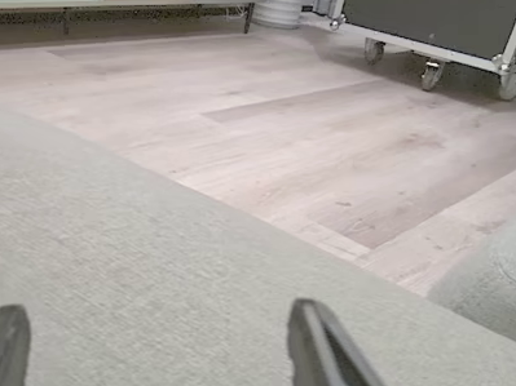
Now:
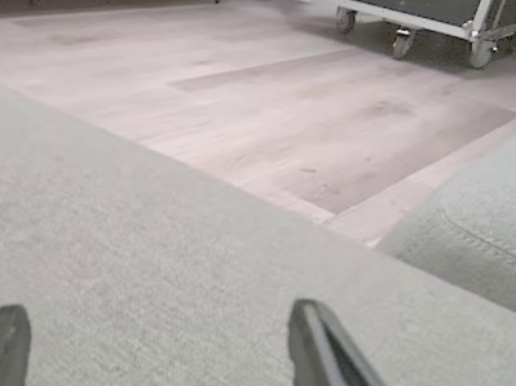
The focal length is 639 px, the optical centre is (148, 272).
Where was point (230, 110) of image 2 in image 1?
[264, 142]
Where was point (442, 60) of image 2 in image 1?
[471, 91]
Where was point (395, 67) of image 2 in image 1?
[424, 99]
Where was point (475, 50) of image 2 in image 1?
[504, 83]
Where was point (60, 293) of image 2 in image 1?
[186, 359]
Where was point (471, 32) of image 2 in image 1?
[500, 66]
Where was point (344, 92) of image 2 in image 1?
[375, 124]
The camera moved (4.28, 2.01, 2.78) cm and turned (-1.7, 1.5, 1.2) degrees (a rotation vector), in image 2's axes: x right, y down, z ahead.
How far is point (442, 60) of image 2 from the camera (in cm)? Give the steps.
Match in image 1: (471, 91)
Lens distortion: small
With the camera's turn undone = (471, 91) rotated by (1.7, -1.5, -1.2) degrees = (449, 66)
Parallax in x = 449 - 442 = 7 px, too small to triangulate
Depth: about 252.3 cm
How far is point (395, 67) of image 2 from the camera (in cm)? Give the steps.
Match in image 1: (424, 99)
Lens distortion: small
With the camera's turn undone = (424, 99) rotated by (1.7, -1.5, -1.2) degrees = (403, 75)
Parallax in x = 403 - 395 = 8 px, too small to triangulate
Depth: about 231.5 cm
